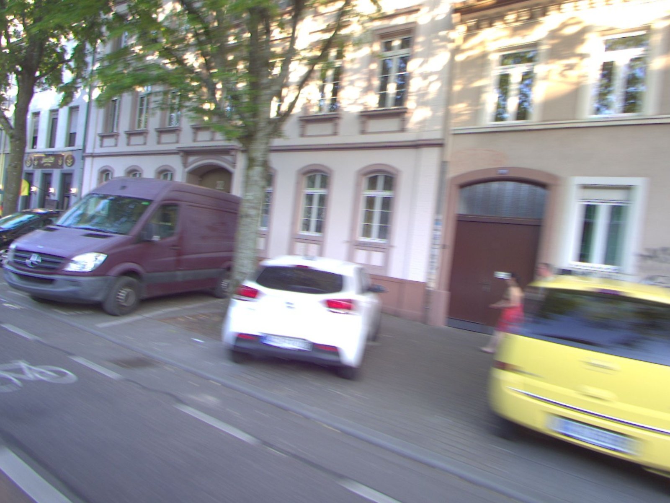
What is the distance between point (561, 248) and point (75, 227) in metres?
9.69

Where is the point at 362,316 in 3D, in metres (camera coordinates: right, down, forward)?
(0.35, 0.78, 5.13)

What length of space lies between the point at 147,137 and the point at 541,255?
52.1 ft

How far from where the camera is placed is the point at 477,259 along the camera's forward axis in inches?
393

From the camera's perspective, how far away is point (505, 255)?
960 centimetres

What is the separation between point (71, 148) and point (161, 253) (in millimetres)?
16852

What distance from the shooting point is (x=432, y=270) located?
10301 mm

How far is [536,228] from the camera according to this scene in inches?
364

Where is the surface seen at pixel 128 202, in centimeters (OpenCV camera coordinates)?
(-405, -92, 842)

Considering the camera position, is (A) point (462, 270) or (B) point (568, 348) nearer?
(B) point (568, 348)

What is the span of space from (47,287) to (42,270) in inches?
14.3

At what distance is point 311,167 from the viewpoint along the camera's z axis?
42.0ft

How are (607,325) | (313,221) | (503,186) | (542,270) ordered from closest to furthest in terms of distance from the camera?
(607,325) → (542,270) → (503,186) → (313,221)

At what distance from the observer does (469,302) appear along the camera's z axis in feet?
32.8

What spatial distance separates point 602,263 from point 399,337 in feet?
15.2

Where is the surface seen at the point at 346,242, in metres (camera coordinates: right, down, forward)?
(0.34, -0.25, 11.91)

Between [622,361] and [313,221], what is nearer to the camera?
[622,361]

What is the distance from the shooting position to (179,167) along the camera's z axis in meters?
16.5

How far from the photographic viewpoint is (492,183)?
10269 millimetres

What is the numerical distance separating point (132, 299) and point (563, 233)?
8814 mm

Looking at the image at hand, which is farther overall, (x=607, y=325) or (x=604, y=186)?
(x=604, y=186)

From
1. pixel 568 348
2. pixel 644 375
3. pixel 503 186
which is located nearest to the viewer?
pixel 644 375

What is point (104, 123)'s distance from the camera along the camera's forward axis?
65.2ft
